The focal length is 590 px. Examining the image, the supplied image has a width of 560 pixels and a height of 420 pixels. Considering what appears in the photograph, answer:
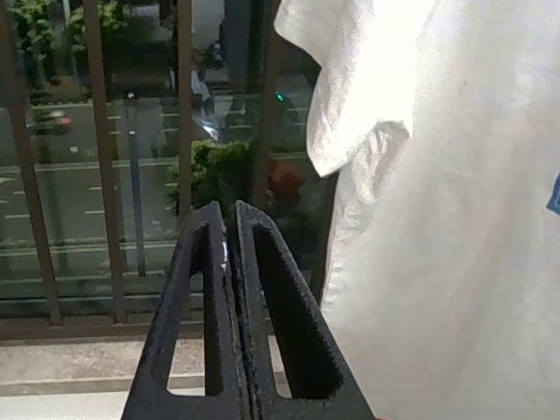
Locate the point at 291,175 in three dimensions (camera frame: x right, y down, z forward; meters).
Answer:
(0.015, -0.059, 1.059)

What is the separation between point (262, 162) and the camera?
3.348 feet

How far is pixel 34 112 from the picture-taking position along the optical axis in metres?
0.89

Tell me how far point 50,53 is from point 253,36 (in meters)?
0.30

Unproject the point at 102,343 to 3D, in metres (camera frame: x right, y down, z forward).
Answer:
(-0.363, 0.272, 1.146)

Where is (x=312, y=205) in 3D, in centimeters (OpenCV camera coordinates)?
(5.3, -0.7, 110.8)

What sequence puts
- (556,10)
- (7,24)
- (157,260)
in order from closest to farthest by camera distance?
1. (556,10)
2. (7,24)
3. (157,260)

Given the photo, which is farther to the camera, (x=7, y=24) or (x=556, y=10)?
(x=7, y=24)

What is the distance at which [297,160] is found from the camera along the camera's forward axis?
1040mm

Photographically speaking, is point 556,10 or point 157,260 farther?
point 157,260

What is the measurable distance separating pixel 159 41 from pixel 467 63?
1.672ft

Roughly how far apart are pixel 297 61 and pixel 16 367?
2.556 feet

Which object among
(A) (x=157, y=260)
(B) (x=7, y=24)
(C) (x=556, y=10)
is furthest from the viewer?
(A) (x=157, y=260)

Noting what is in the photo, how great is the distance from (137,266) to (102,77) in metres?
0.40

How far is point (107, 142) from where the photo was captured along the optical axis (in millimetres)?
940

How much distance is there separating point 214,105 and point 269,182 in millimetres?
183

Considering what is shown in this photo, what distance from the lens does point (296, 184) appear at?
1072 mm

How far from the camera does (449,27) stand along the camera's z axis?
1.618ft

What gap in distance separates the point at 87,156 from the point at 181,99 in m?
0.19

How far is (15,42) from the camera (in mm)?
817

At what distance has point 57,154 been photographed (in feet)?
3.08

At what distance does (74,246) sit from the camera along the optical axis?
3.485ft
